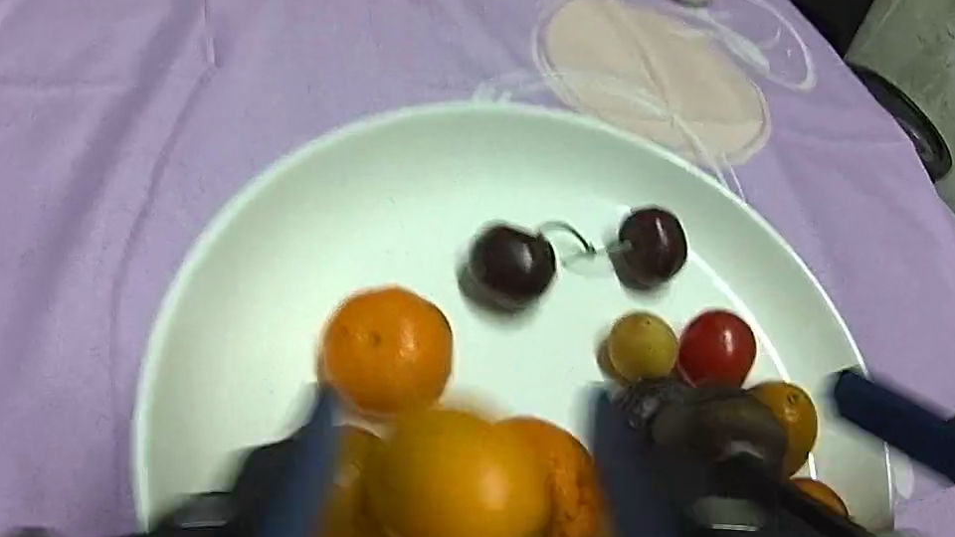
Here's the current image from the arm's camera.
### With focus locked on the round orange fruit near 568,462, does the dark fruit near 651,243 sit in front of the focus or behind the focus?
Behind the focus

### Would taping a card over the left half of the image leave the dark fruit near 651,243 mostly uncovered?
Yes

### If the true camera distance of the round orange fruit near 568,462 were mistakenly recorded as the distance of the dark fruit near 651,243, would the recorded value for the dark fruit near 651,243 be too high or too low?
Too low

